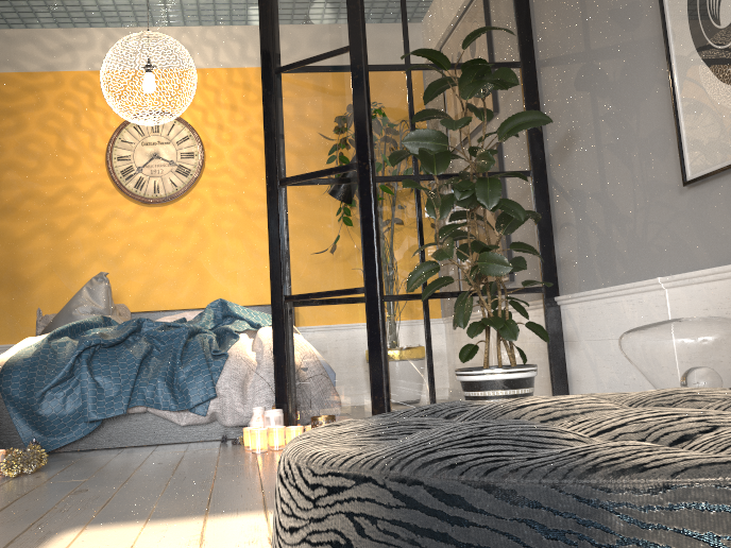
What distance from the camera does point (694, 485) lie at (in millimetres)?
542

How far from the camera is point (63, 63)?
278 inches

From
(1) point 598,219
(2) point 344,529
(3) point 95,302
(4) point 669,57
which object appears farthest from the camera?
(3) point 95,302

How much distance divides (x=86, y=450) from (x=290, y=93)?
2.05 m

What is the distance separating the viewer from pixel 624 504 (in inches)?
21.7

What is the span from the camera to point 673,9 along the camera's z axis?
3189 mm

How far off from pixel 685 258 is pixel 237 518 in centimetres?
179

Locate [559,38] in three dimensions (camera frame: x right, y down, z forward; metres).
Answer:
(0.92, -1.11, 4.37)

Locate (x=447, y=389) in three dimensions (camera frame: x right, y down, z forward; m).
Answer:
(0.39, 0.54, 4.55)

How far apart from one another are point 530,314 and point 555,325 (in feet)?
0.42

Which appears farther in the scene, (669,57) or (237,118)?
(237,118)

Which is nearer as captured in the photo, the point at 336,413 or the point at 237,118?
the point at 336,413

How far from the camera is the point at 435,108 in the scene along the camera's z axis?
421 cm

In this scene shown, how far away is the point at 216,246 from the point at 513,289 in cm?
310

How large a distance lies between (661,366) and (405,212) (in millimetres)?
2112

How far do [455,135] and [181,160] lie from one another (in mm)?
3044

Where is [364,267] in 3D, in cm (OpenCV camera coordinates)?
(0, -3, 414)

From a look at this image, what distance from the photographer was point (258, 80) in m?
7.25

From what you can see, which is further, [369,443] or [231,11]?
[231,11]

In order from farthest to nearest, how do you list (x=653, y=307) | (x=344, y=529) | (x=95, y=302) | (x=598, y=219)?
(x=95, y=302) → (x=598, y=219) → (x=653, y=307) → (x=344, y=529)

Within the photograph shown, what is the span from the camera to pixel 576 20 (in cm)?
414

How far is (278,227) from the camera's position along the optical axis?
14.6 feet

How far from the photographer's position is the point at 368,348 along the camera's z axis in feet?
13.5
